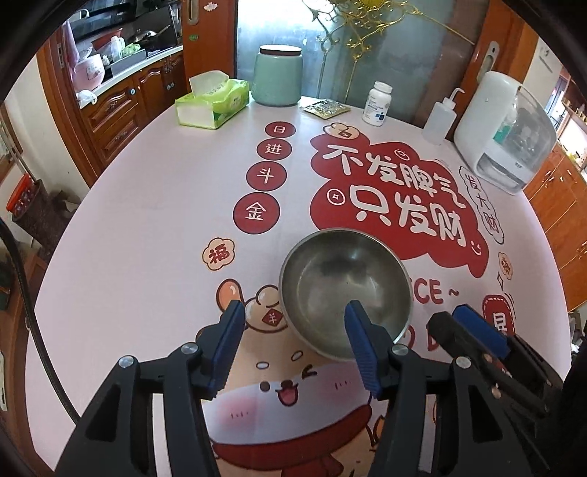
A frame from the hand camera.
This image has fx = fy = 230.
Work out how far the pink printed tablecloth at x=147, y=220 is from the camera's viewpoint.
24.4 centimetres
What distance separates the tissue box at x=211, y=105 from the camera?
31.4 centimetres
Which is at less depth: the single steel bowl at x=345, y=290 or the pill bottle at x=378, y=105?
The single steel bowl
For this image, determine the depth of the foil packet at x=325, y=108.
42.9 centimetres
